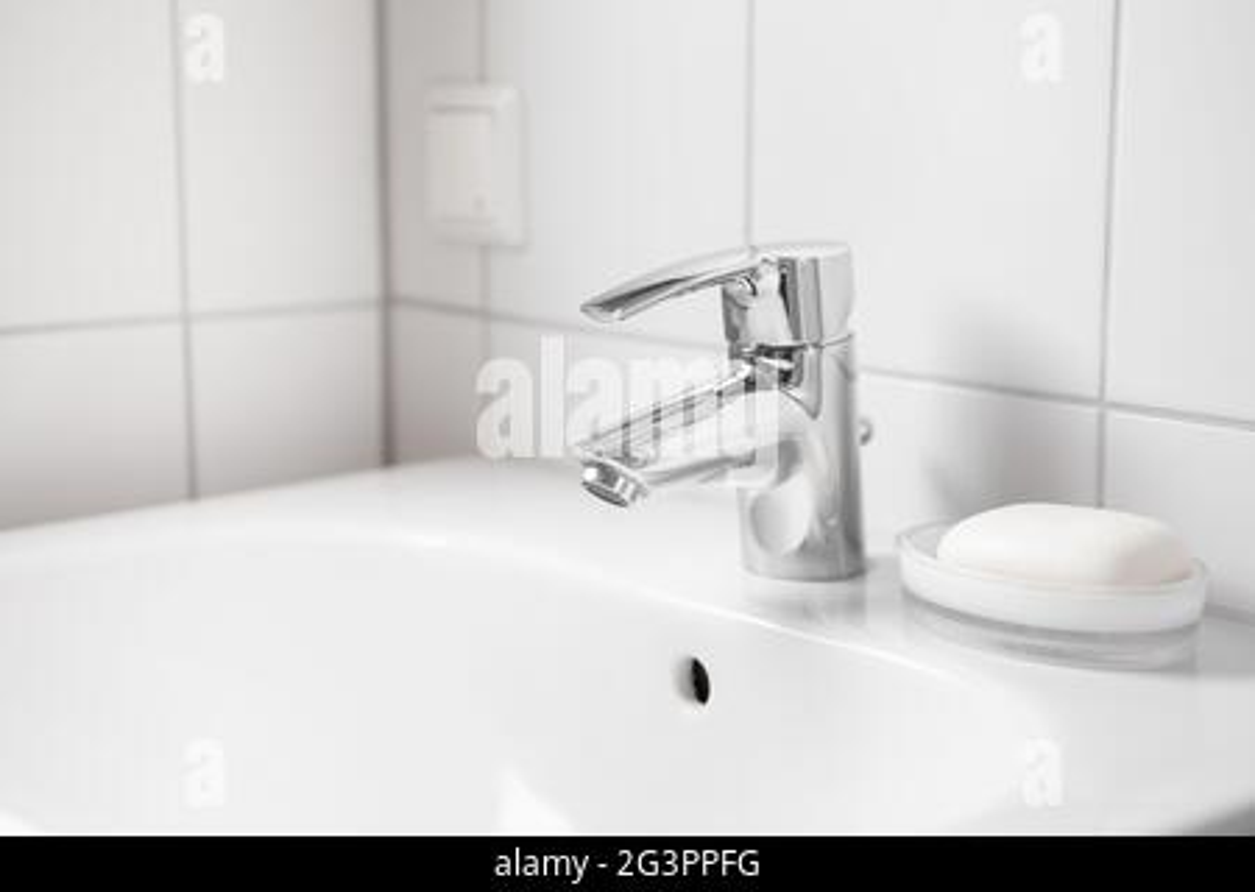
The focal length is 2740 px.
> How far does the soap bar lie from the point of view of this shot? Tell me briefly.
Approximately 1061 mm.
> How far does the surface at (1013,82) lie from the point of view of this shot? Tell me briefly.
Approximately 1154 mm.
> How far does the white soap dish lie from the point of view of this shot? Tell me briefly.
Approximately 1057 mm.
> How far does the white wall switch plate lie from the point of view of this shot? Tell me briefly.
Approximately 1417 mm.
